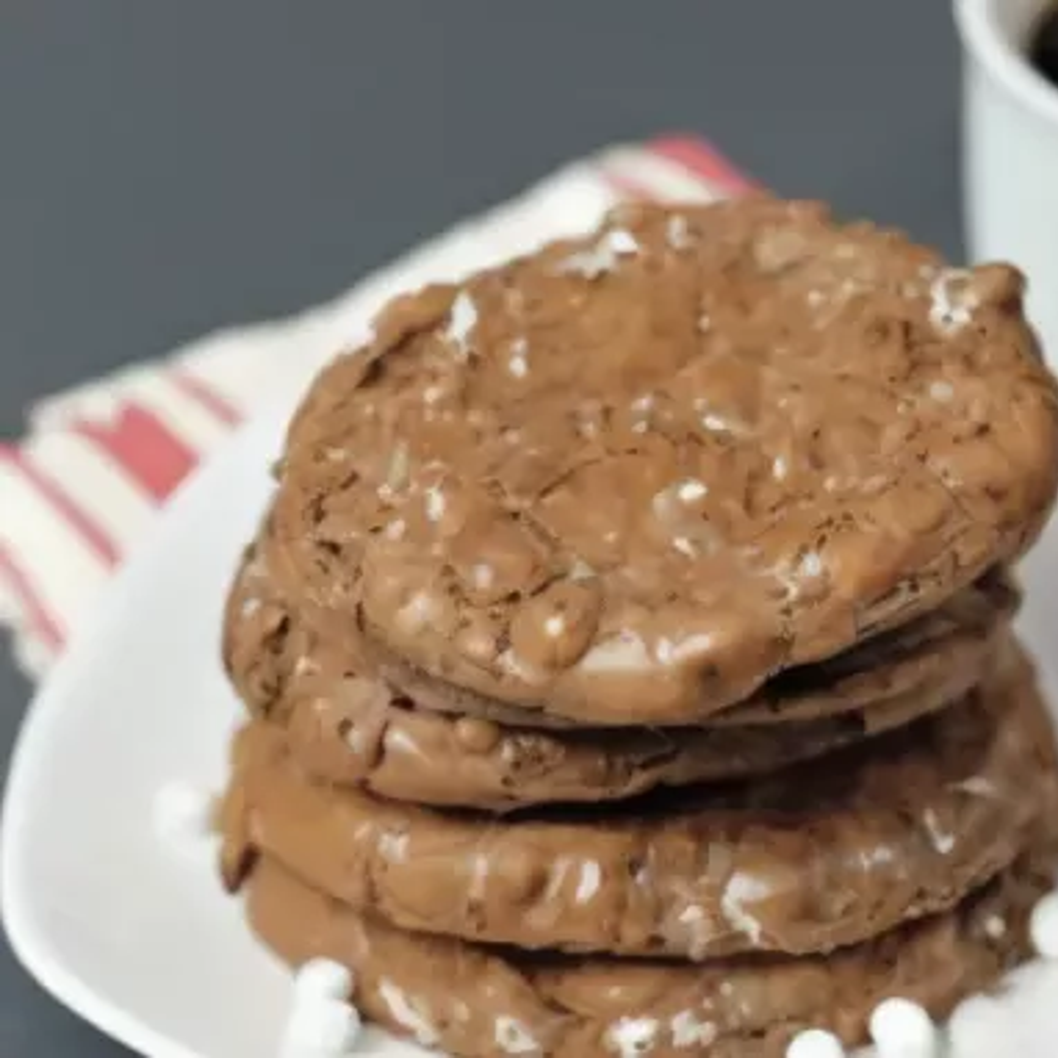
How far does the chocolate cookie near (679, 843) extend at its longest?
8.8 cm

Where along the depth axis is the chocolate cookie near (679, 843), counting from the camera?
40.6 cm

